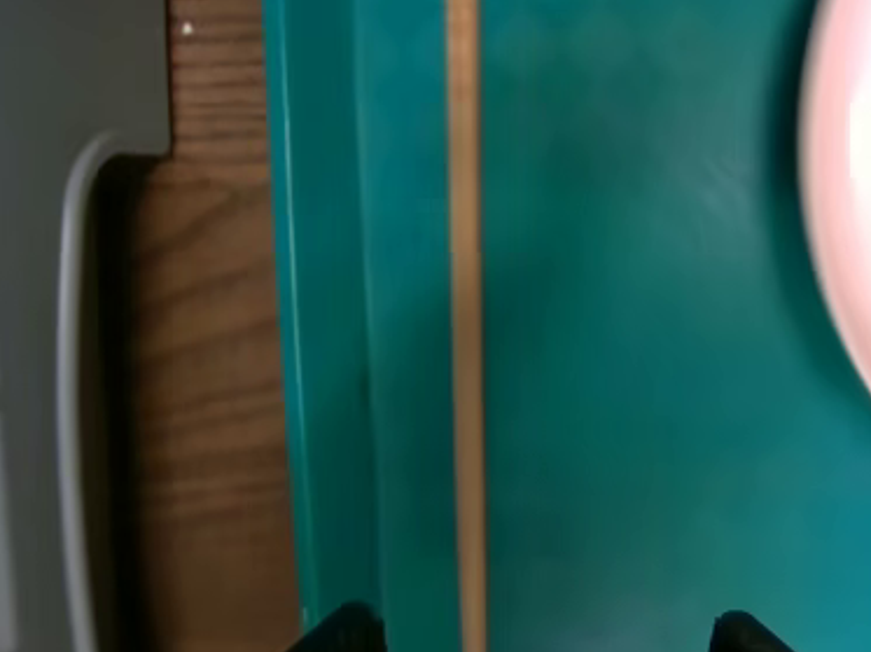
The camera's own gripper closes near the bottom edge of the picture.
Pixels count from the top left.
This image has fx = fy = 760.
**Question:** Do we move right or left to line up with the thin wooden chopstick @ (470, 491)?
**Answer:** Left.

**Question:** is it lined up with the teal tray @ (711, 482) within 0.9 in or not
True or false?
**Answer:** False.

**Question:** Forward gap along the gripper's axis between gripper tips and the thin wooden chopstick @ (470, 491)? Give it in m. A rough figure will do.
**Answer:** 0.09 m.

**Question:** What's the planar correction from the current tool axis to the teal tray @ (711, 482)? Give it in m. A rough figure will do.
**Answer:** Right by 0.04 m, then down by 0.03 m.

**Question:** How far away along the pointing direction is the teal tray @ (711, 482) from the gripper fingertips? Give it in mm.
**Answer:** 85 mm.

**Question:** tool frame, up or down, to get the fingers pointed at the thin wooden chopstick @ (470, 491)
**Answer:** Down.

